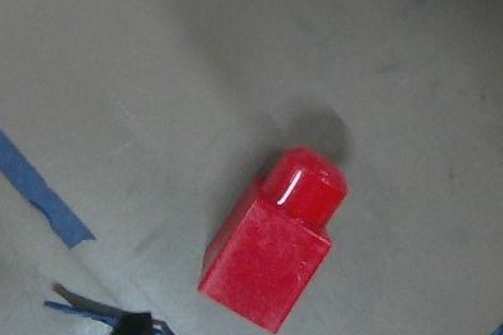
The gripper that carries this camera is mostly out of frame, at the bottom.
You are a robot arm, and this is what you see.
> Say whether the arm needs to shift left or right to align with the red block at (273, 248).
Left.
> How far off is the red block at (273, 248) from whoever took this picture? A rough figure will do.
0.20 metres.
